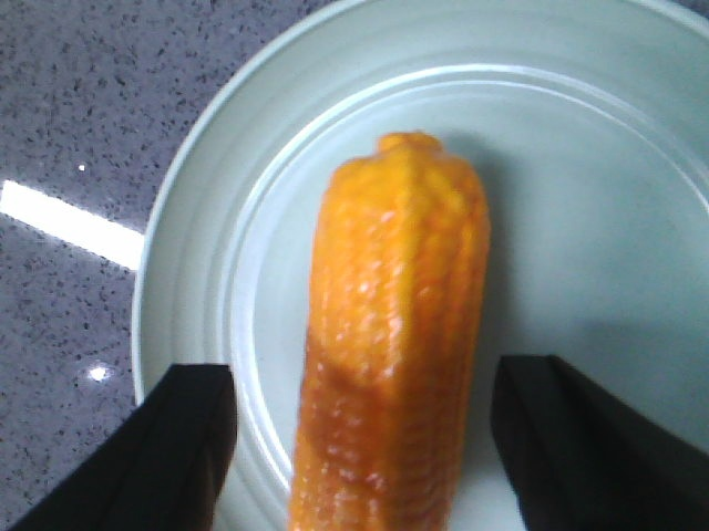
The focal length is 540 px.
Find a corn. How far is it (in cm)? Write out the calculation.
Position in the image: (402, 235)
Edge pixels: (308, 326), (474, 344)
Size in pixels = sqrt((474 - 308)^2 + (344 - 326)^2) = 167 px
Real size ≈ 4.2 cm
Distance from the camera = focal length * real size / size in pixels = 540 * 4.2 / 167 = 13.6 cm
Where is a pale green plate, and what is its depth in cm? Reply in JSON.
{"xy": [574, 102], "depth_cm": 14.7}
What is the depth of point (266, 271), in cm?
18.8
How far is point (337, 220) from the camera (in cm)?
13.6
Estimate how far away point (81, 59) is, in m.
0.232
